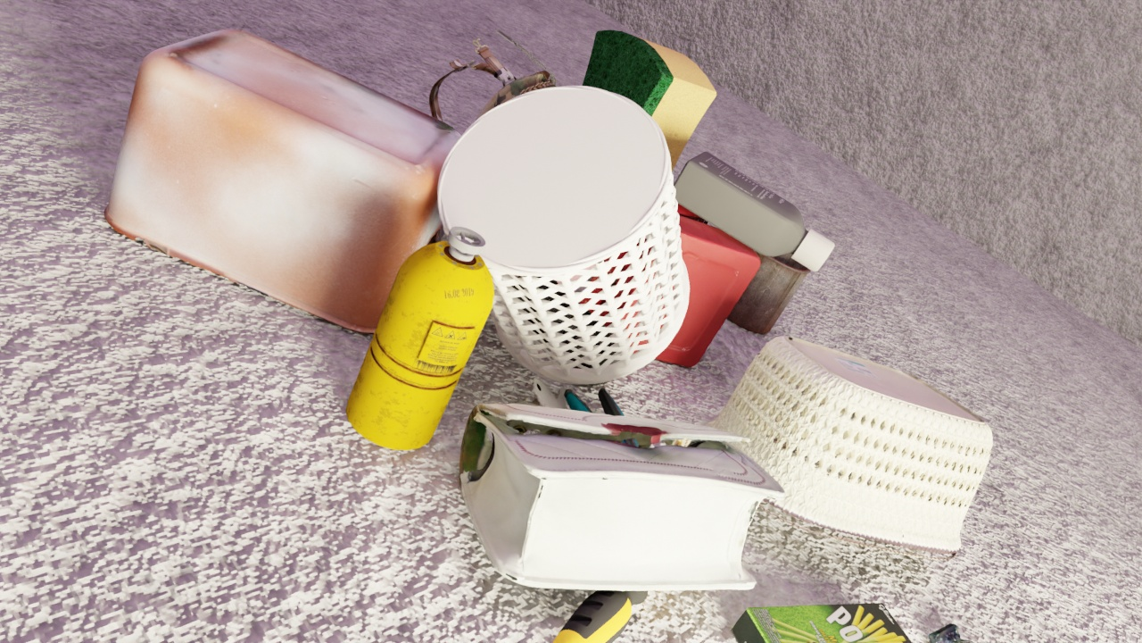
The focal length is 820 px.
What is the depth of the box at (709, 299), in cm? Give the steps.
Edges: (713, 226), (690, 367)
Physical size ≈ 15.5 cm
Apparent size = √((713 − 690)² + (367 − 226)²) = 143 px
Distance from the camera = focal length × physical size / apparent size = 820 × 15.5 / 143 = 88.9 cm
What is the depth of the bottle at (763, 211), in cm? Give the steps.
Edges: (681, 170), (827, 259)
Physical size ≈ 18.2 cm
Apparent size = √((827 − 681)² + (259 − 170)²) = 171 px
Distance from the camera = focal length × physical size / apparent size = 820 × 18.2 / 171 = 87.3 cm
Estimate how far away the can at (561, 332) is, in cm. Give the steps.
Edges: (504, 276), (595, 384)
Physical size ≈ 13.9 cm
Apparent size = √((595 − 504)² + (384 − 276)²) = 141 px
Distance from the camera = focal length × physical size / apparent size = 820 × 13.9 / 141 = 80.8 cm
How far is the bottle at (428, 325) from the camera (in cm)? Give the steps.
Edges: (469, 229), (381, 446)
Physical size ≈ 16.7 cm
Apparent size = √((469 − 381)² + (446 − 229)²) = 234 px
Distance from the camera = focal length × physical size / apparent size = 820 × 16.7 / 234 = 58.5 cm
